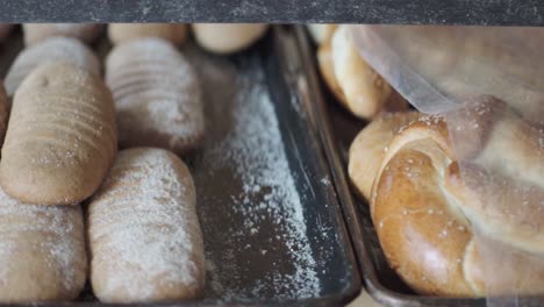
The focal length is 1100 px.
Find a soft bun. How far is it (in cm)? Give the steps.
Location: (353, 78)
Endpoints: (326, 42), (380, 111)
Span in the image = sqrt((380 - 326)**2 + (111 - 42)**2) = 88 px
Physical span ~ 8.5 cm
Depth = focal length * physical span / span in the image = 1100 * 8.5 / 88 = 106.2 cm
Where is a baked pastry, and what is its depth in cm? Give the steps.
Location: (145, 230)
Endpoints: (145, 148), (145, 301)
Span in the image = 301 - 148 = 153 px
Physical span ~ 12.0 cm
Depth = focal length * physical span / span in the image = 1100 * 12.0 / 153 = 86.3 cm
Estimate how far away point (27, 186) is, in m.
0.851
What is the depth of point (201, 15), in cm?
79.0
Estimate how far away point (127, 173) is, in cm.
91.8
